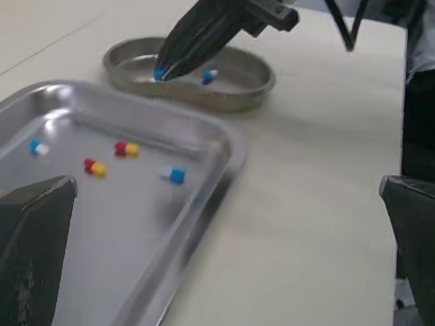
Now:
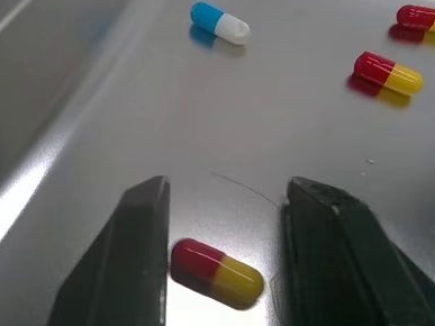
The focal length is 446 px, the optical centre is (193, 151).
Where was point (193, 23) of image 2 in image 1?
[31, 147]
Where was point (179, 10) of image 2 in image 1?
[27, 142]
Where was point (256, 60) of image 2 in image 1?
[49, 161]
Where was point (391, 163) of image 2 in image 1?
[79, 195]
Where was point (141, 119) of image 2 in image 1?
out of view
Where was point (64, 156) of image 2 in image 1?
out of view
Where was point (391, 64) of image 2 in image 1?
[95, 163]
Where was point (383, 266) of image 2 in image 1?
on the gripper
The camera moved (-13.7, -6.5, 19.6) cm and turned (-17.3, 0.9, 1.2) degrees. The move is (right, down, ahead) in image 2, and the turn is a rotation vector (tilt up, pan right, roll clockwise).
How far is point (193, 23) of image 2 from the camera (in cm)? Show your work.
In image 1: (31, 147)
Lens distortion: small
With the camera's turn undone = (31, 147) rotated by (17.3, -0.9, -1.2) degrees = (13, 11)
Parallax in x = 13 − 193 = -180 px
Pixels from centre = 13 − 193 = -180 px
Depth = (focal length × move right − pixels from centre × move ahead) / parallax = (446 × (-13.7) − (-180) × 19.6) / (-180) = (-6110.2 − (-3528)) / (-180) = -2582.2 / (-180) = 14.3 cm
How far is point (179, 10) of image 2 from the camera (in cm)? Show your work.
In image 1: (27, 142)
Lens distortion: small
With the camera's turn undone = (27, 142) rotated by (17.3, -0.9, -1.2) degrees = (8, 6)
Parallax in x = 8 − 179 = -171 px
Pixels from centre = 8 − 193 = -185 px
Depth = (focal length × move right − pixels from centre × move ahead) / parallax = (446 × (-13.7) − (-185) × 19.6) / (-171) = (-6110.2 − (-3626)) / (-171) = -2484.2 / (-171) = 14.5 cm
